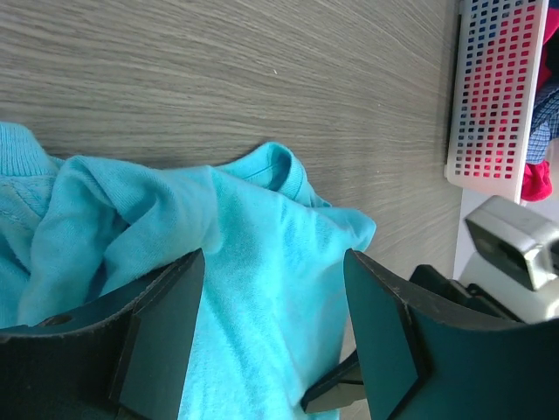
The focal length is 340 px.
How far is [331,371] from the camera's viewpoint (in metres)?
0.224

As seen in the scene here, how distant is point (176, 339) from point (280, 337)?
0.087 metres

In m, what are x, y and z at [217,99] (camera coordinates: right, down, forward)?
(-0.032, -0.058, 0.177)

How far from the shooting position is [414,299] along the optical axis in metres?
0.086

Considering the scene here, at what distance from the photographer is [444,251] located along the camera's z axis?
608 millimetres

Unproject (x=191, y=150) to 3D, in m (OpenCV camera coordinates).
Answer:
(-0.044, -0.030, 0.168)

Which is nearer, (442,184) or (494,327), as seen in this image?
(494,327)

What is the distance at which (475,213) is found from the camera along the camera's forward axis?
0.647 feet

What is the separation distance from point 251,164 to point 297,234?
49 millimetres

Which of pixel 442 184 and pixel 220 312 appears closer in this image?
pixel 220 312

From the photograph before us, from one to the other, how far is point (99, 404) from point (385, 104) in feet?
1.105

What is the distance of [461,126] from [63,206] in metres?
0.533

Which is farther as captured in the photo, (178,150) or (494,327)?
(178,150)

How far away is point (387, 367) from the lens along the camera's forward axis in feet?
0.296

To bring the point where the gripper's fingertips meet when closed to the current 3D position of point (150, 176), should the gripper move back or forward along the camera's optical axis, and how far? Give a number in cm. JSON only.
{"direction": "back", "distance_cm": 2.9}

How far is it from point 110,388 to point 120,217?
7.0cm

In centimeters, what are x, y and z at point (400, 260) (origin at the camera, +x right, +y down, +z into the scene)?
(15.0, 6.0, 42.9)

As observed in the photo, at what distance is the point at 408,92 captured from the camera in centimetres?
38.0

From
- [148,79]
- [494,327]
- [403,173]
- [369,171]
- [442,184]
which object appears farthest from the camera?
[442,184]

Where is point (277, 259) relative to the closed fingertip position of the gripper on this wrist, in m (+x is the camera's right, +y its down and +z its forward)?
(0.002, 0.006, 0.027)

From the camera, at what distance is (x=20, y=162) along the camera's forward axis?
100 mm

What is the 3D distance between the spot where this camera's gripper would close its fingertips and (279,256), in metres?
0.030

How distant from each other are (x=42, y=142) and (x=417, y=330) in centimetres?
13.1

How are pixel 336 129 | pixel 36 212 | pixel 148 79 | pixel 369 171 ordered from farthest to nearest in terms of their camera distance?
pixel 369 171
pixel 336 129
pixel 148 79
pixel 36 212

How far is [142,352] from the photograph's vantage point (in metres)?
0.081

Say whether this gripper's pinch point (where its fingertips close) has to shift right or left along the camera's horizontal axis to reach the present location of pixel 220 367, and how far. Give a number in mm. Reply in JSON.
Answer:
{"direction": "left", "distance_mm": 25}

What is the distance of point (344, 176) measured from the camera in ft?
0.954
